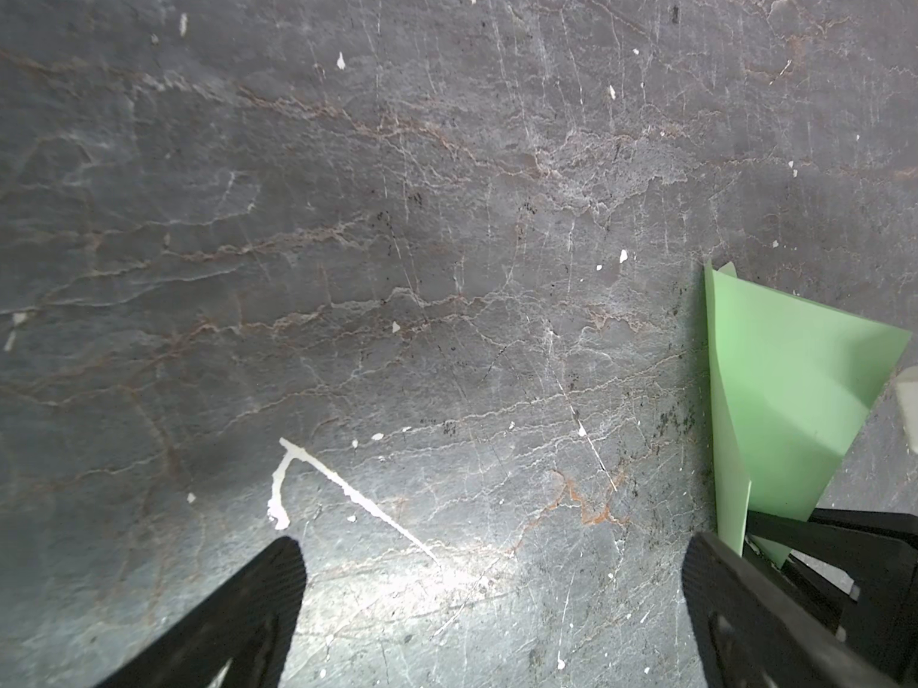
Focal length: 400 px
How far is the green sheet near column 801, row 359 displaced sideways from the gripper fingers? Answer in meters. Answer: right 0.160
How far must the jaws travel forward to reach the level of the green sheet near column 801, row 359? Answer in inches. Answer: 4.5
